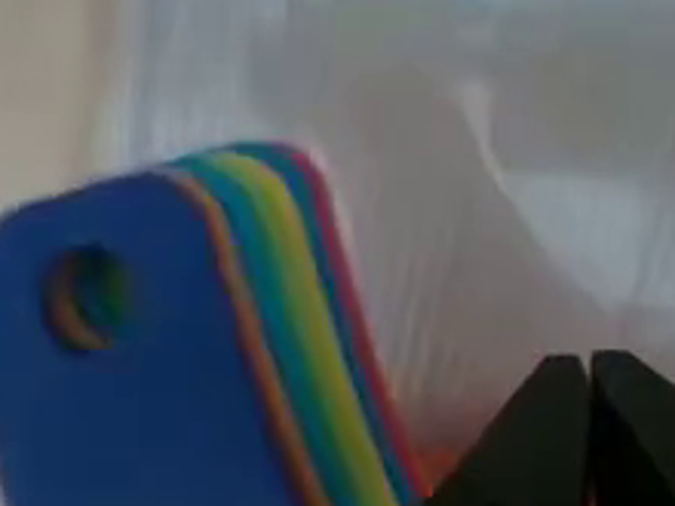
### For this image, determine the depth of the spot at column 440, row 185. No need to be exact.
158 mm

### Is the spot at column 661, row 207 at less than 300 mm from the camera?
yes

### At what distance from the camera does the spot at column 599, row 4 appear? No need to be exact.
141 mm

